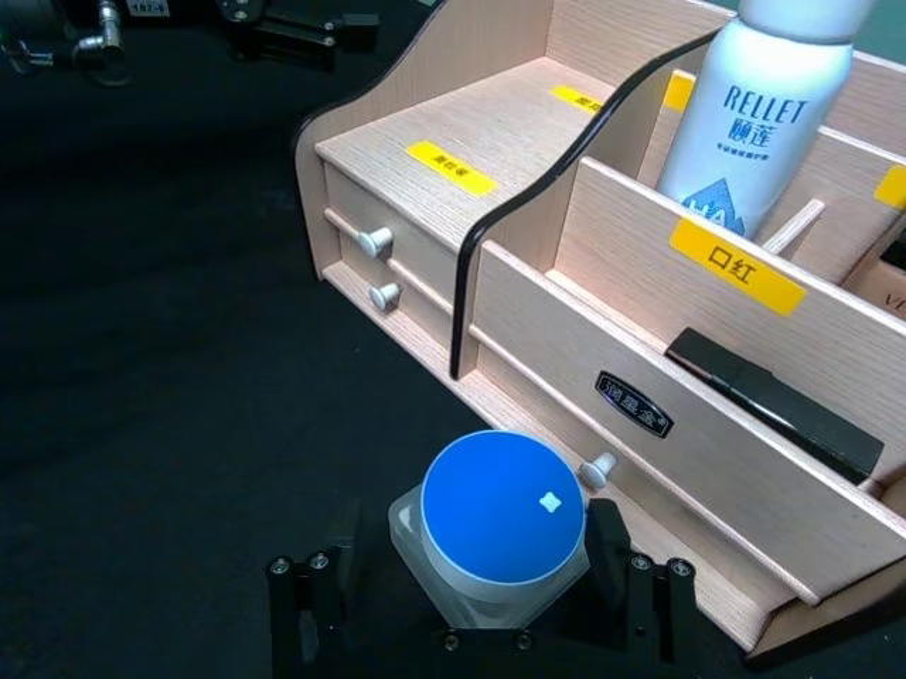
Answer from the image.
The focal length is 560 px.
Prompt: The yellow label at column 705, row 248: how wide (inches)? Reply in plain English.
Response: I'd say 0.5 inches.

